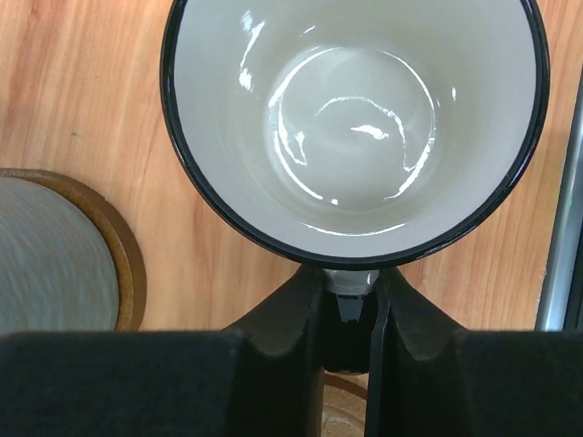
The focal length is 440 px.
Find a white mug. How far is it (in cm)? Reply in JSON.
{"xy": [354, 65], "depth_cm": 13.2}
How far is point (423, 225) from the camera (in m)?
0.107
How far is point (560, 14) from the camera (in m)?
0.202
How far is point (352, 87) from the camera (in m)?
0.132
